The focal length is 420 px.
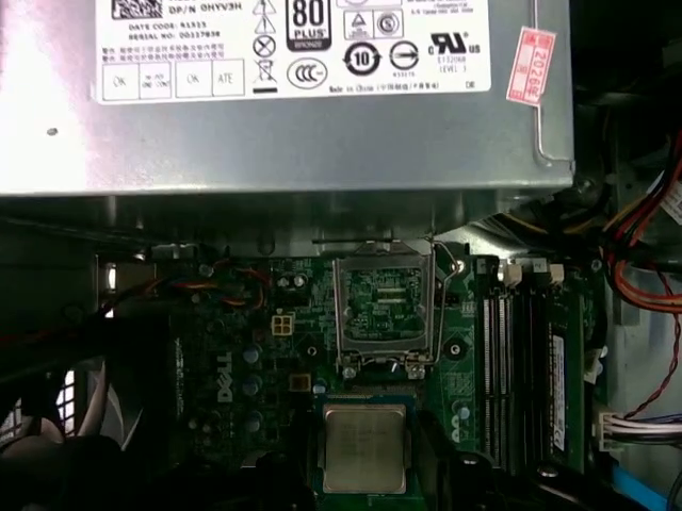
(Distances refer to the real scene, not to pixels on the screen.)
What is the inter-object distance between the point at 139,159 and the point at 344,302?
146mm

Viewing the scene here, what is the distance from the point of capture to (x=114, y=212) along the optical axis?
108 millimetres

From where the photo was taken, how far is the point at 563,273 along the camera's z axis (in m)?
0.20

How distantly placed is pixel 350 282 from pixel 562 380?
0.370ft

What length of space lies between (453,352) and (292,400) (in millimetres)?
88

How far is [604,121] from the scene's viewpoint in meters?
0.22

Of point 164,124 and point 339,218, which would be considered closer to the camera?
point 164,124

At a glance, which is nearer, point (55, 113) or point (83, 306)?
point (55, 113)

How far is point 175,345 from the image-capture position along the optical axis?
0.734 feet

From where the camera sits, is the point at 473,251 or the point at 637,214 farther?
the point at 473,251

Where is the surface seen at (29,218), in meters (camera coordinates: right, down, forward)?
(-0.087, -0.012, 0.117)

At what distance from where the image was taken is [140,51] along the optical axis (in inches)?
3.22

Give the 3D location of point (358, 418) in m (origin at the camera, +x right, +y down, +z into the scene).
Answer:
(0.006, 0.057, 0.150)

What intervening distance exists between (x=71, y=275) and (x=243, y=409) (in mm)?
108

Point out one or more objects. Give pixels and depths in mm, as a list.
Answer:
- cpu (364, 448): 150 mm
- big grey power supply (289, 118): 82 mm

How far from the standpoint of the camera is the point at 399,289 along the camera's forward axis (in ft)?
0.73

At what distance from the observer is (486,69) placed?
82 millimetres

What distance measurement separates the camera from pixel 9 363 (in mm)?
100
